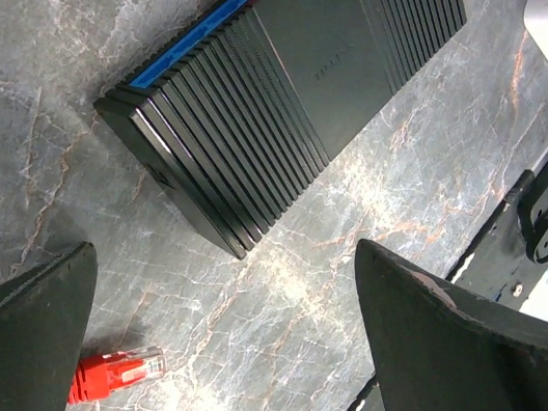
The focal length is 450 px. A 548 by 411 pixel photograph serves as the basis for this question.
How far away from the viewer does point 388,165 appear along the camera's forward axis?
23.5 cm

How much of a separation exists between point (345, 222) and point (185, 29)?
125mm

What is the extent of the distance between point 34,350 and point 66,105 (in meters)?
0.071

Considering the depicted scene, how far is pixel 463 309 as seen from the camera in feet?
0.302

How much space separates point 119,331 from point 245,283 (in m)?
0.057

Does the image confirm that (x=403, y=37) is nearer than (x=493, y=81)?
Yes

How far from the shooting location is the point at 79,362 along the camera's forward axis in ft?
0.504

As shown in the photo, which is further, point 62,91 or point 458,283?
point 458,283

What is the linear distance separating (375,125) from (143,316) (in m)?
0.136

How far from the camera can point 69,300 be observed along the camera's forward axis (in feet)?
0.388

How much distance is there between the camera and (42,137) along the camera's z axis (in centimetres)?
12.7

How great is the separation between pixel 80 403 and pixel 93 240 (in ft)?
0.215

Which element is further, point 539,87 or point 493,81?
point 539,87

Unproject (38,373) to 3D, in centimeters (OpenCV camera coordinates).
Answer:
(-5.4, 3.9, 9.9)

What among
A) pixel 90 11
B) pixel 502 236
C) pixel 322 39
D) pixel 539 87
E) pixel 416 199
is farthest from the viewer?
pixel 502 236

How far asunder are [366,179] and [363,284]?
0.095 metres

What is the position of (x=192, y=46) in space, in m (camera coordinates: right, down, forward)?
(-0.024, -0.047, 0.128)

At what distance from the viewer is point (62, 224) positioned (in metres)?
0.139

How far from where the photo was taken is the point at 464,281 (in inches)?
12.74

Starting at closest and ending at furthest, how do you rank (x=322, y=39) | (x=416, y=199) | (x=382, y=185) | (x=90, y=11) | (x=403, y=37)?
(x=90, y=11)
(x=322, y=39)
(x=403, y=37)
(x=382, y=185)
(x=416, y=199)

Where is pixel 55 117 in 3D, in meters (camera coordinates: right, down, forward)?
(-0.066, -0.026, 0.128)

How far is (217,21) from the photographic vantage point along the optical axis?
134mm

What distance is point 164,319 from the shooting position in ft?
0.577
